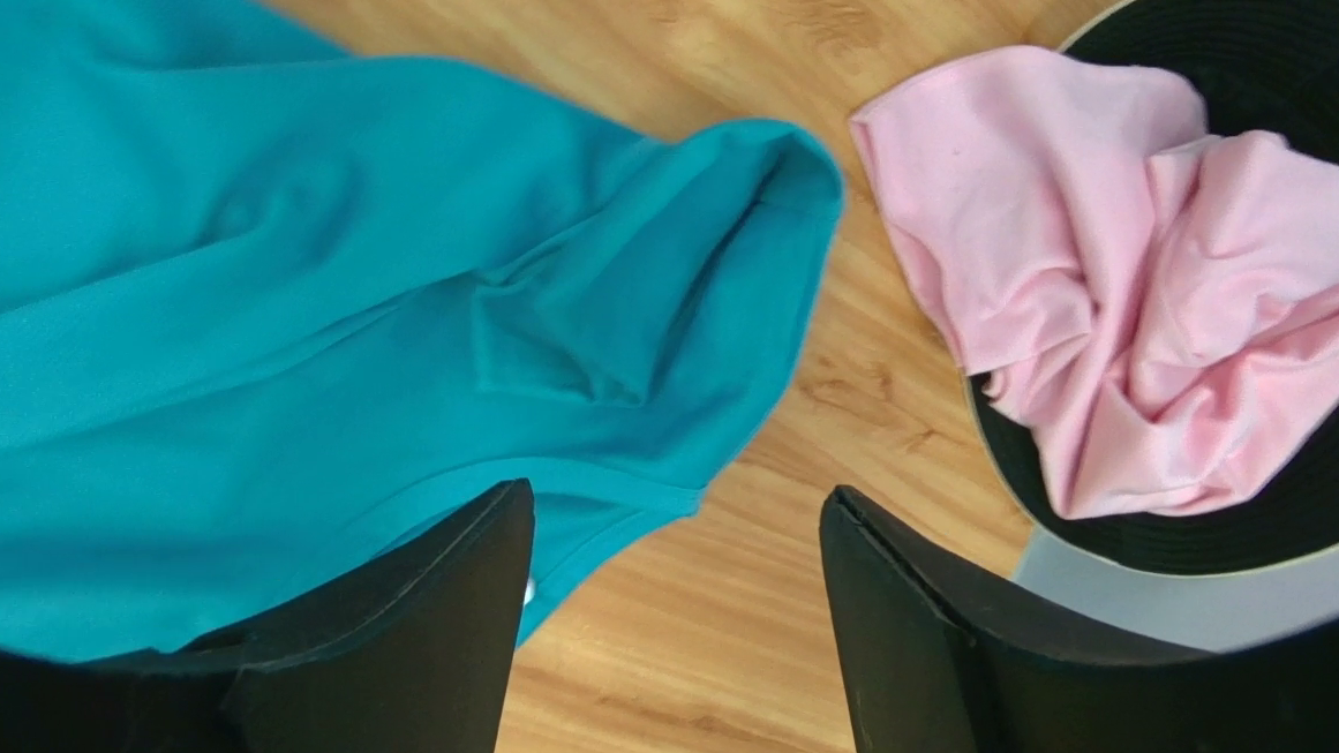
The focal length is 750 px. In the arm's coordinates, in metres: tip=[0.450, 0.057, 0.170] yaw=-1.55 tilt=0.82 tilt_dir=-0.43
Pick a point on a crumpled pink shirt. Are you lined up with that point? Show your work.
Crumpled pink shirt: pixel (1161, 260)
Where the gripper would land, going straight down: (512, 400)
Offset right in the image ≈ 0.268 m
Offset up in the image ≈ 0.051 m
Image right, in the arm's axes = (cos(yaw), sin(yaw)) = (cos(-1.55), sin(-1.55)) = (0.021, -1.000)
Image up, in the arm's axes = (-sin(yaw), cos(yaw)) = (1.000, 0.021)
Move = offset right × image right + offset up × image up = 0.268 × (0.021, -1.000) + 0.051 × (1.000, 0.021) = (0.057, -0.267) m
Goal = tip + move = (0.450, 0.057) + (0.057, -0.267) = (0.507, -0.210) m
Length of the move = √(0.057² + (-0.267)²) = 0.273 m
Lined up (within 0.02 m)? 0.273 ≥ 0.02, so no
